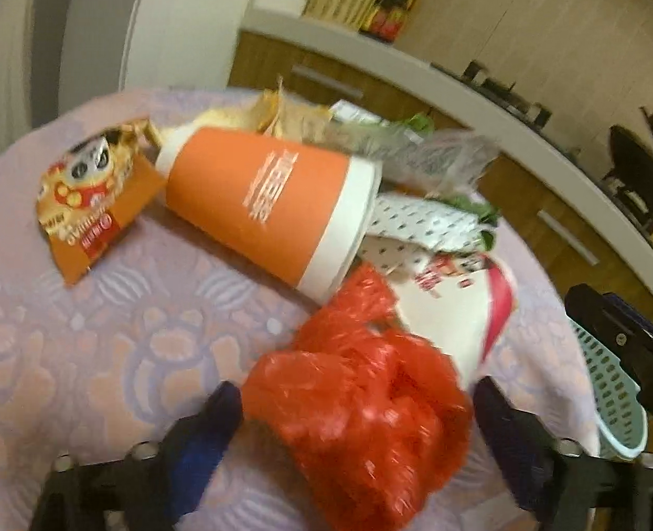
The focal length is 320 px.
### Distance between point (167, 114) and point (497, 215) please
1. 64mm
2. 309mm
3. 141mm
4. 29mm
2

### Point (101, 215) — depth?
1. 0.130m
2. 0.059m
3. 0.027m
1

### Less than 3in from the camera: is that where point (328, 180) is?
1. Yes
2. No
2

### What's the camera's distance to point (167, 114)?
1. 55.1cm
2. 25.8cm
2

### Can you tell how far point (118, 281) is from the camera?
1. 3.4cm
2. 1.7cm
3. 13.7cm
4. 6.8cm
3

